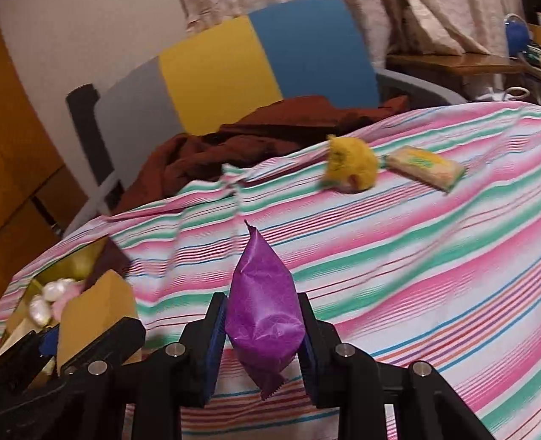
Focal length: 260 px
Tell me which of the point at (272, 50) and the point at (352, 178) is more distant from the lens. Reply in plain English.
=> When the point at (272, 50) and the point at (352, 178) are compared by camera distance, the farther is the point at (272, 50).
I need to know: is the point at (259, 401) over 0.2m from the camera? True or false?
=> False.
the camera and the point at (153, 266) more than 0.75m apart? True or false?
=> False.
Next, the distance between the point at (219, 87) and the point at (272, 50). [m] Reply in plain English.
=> The estimated distance from the point at (272, 50) to the point at (219, 87) is 0.233m.
